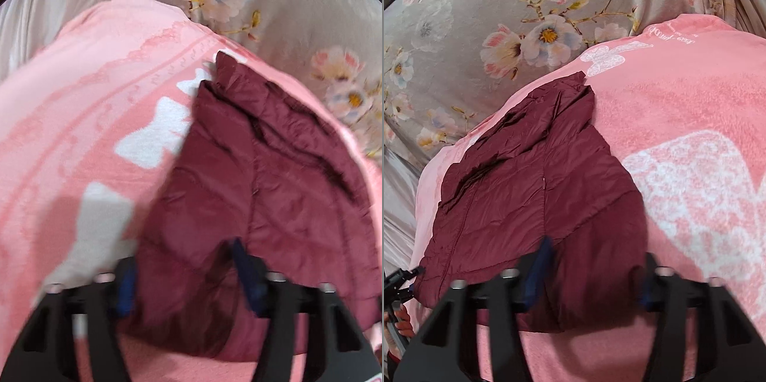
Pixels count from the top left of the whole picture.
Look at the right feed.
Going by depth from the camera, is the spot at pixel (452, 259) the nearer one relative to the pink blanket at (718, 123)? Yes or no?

no

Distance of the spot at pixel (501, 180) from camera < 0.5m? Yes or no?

yes

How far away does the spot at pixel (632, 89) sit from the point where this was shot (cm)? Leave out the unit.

24.1

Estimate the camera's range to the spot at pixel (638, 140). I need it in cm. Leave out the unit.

17.0

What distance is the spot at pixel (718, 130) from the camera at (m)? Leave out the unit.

0.121

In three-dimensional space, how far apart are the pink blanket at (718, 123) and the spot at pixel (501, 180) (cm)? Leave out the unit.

28.6

